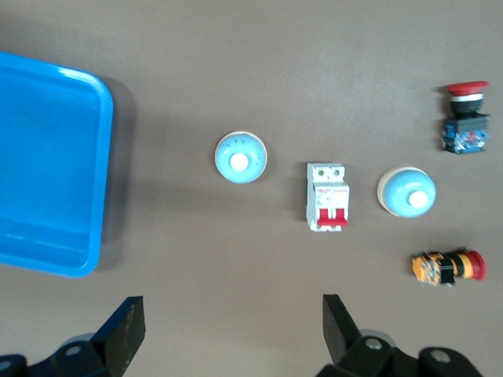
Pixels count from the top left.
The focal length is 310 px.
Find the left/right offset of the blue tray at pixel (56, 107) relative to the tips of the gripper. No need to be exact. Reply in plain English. Relative to the jaws, the side-to-side position of the blue tray is 23 cm left.
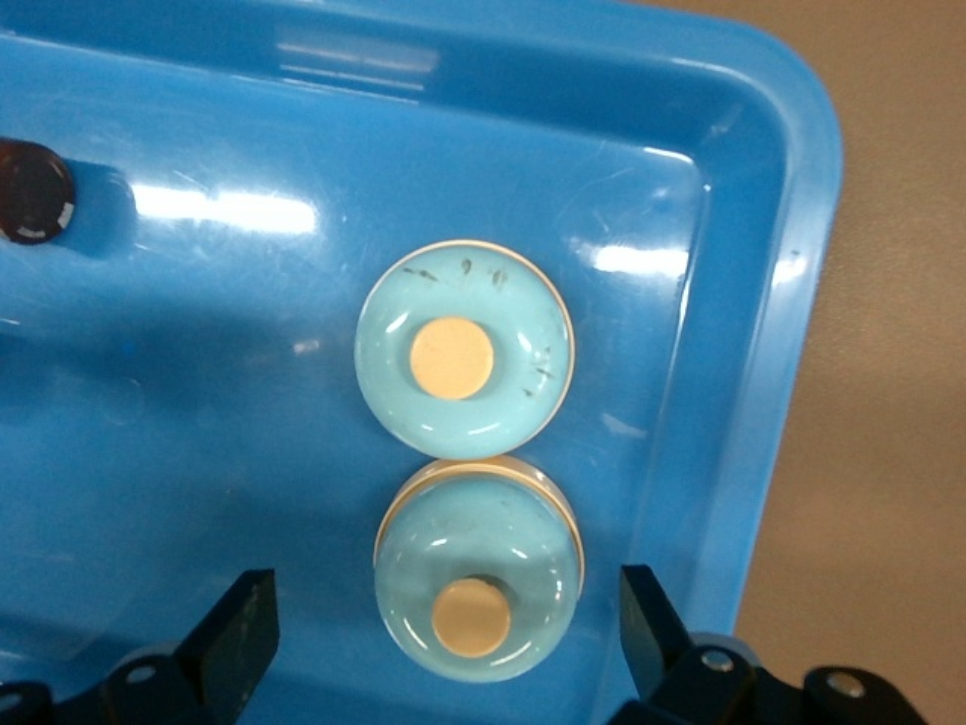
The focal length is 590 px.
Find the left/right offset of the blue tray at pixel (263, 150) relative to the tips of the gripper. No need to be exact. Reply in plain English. Relative to the jaws, the side-to-side position of the blue tray is 6 cm left.
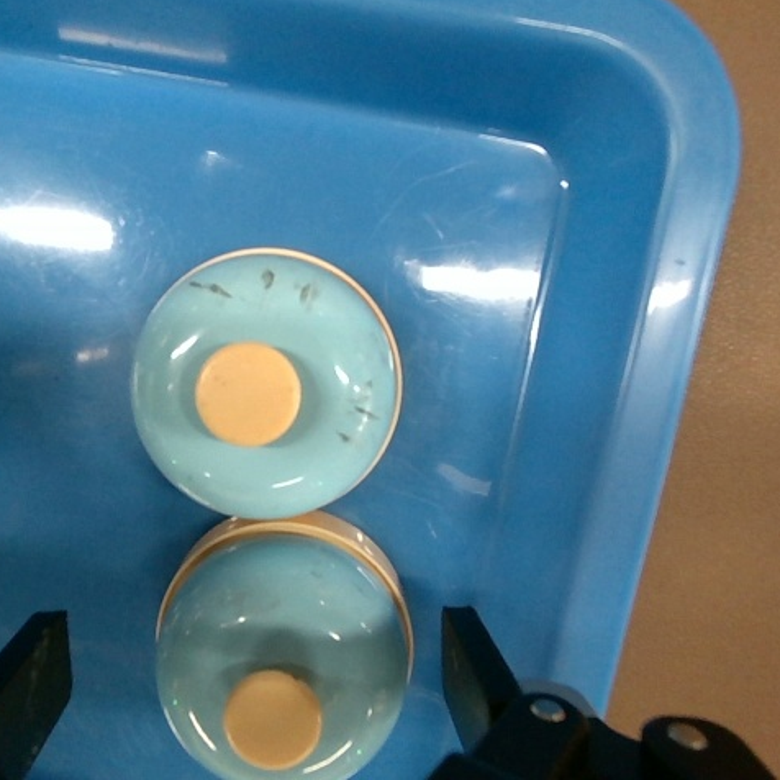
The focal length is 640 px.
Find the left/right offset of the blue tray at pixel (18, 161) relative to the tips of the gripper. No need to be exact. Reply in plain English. Relative to the jaws, the side-to-side position of the blue tray is 6 cm left.
